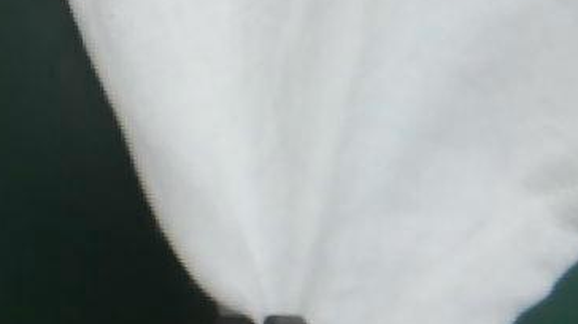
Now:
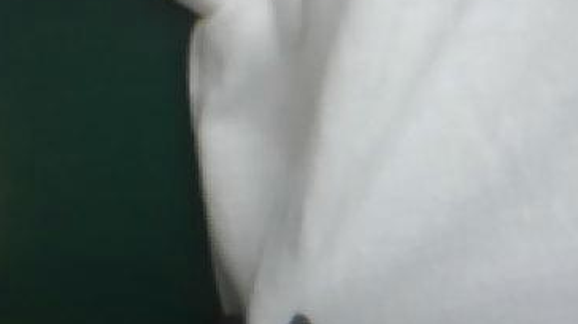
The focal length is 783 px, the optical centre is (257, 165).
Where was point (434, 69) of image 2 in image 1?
out of view
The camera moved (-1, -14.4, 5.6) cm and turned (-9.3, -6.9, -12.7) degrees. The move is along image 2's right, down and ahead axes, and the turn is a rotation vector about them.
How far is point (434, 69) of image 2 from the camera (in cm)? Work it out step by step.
Match in image 1: out of view, so can't triangulate
Estimated depth ≈ 13.2 cm
